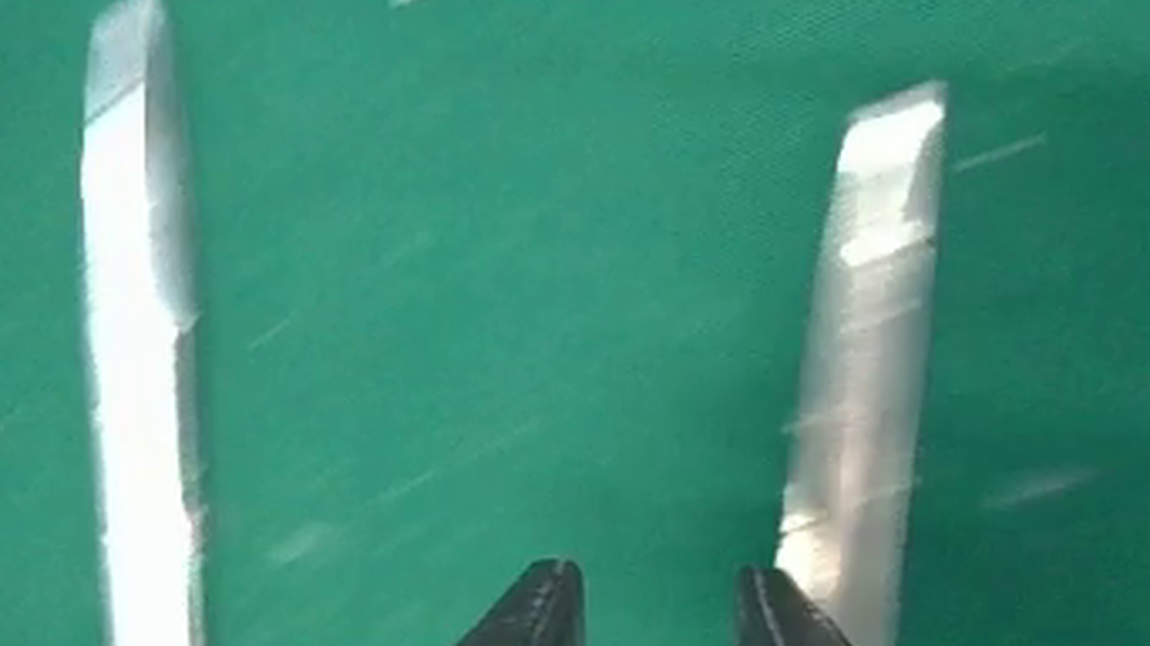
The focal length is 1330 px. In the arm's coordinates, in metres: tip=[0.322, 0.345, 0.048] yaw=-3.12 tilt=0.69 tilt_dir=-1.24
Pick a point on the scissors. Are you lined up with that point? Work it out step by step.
Scissors: pixel (855, 432)
Going straight down, the gripper lands at: (696, 494)
Gap right in the image: about 0.021 m
Gap up in the image: about 0.010 m
Image right, in the arm's axes = (cos(yaw), sin(yaw)) = (cos(-3.12), sin(-3.12)) = (-1.000, -0.022)
Image up, in the arm's axes = (-sin(yaw), cos(yaw)) = (0.022, -1.000)
Move = gap right * image right + gap up * image up = 0.021 * (-1.000, -0.022) + 0.010 * (0.022, -1.000) = (-0.021, -0.010) m
Goal = tip + move = (0.322, 0.345) + (-0.021, -0.010) = (0.301, 0.335) m
Distance to move = sqrt((-0.021)^2 + (-0.010)^2) = 0.023 m
Lined up (within 0.02 m)? 0.023 >= 0.02, so no
